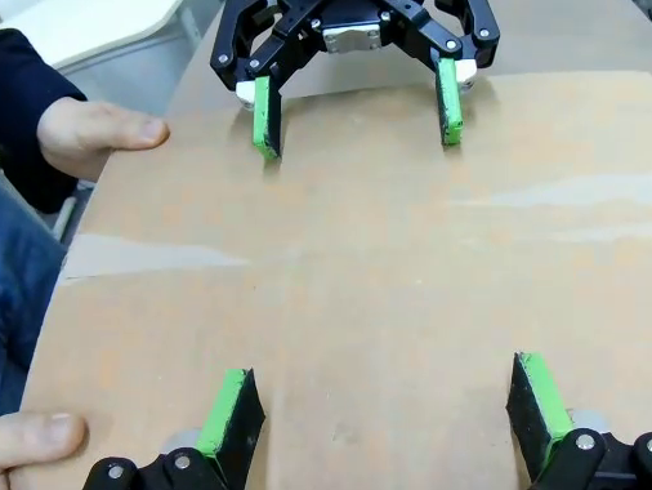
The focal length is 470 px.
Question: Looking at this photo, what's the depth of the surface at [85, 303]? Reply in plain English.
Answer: I'd say 20.1 cm.

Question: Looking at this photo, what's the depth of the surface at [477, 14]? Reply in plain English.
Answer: I'd say 21.2 cm.

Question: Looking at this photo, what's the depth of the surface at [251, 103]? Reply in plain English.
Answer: I'd say 23.1 cm.

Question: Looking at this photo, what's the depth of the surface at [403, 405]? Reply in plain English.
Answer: I'd say 14.4 cm.

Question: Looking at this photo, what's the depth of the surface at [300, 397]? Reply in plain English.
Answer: I'd say 15.4 cm.

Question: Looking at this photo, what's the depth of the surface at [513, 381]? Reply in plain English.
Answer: I'd say 12.8 cm.

